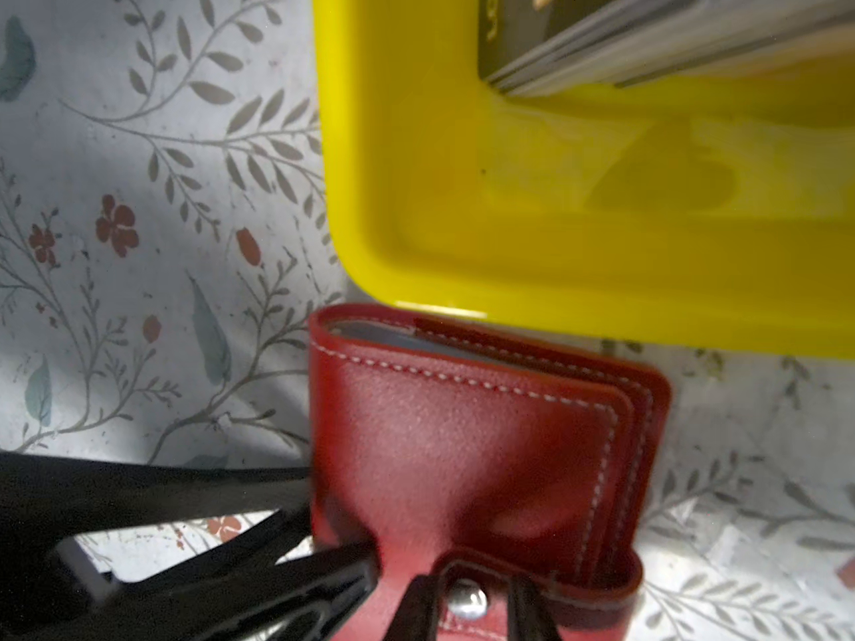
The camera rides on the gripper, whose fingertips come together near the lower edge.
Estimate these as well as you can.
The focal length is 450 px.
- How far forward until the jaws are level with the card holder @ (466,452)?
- 0.8 cm
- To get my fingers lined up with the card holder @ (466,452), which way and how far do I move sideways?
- left: 0.3 cm
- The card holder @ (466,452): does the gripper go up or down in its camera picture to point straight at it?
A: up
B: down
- A
